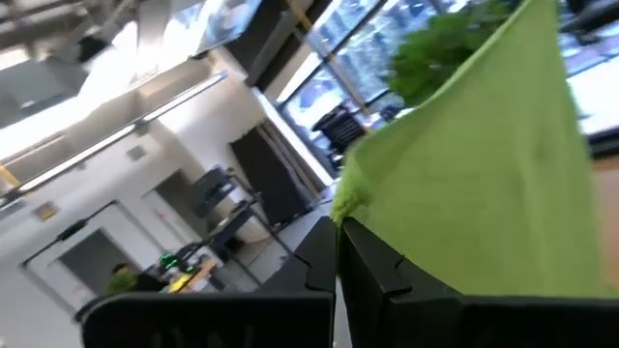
Prompt: Tell me how far it is between the spot at pixel <140, 206> and the spot at pixel <366, 83>. (Unit: meters) Round it.
Response: The distance of the spot at pixel <140, 206> from the spot at pixel <366, 83> is about 3.1 metres.

Prompt: From the camera's point of view, which is nearer: the spot at pixel <365, 58> or the spot at pixel <94, 91>?
Response: The spot at pixel <365, 58> and the spot at pixel <94, 91> differ in depth, and the closer of them is the spot at pixel <94, 91>.

Prompt: What's the as-the-crow-flies distance from the spot at pixel <136, 205> to the spot at pixel <288, 223>? (Unit: meters) Round it.
Response: Measured point to point, the spot at pixel <136, 205> and the spot at pixel <288, 223> are 2.3 metres apart.

Prompt: Find the difference in distance from the camera, the spot at pixel <288, 223> versus the spot at pixel <136, 205>. (Unit: meters) Round it.
Response: The camera's distance to the spot at pixel <288, 223> is greater than its distance to the spot at pixel <136, 205> by 1.6 metres.

Prompt: For this image, determine the depth of the spot at pixel <366, 83>. (Unit: meters) Round it.
Response: The estimated depth of the spot at pixel <366, 83> from the camera is 4.0 metres.

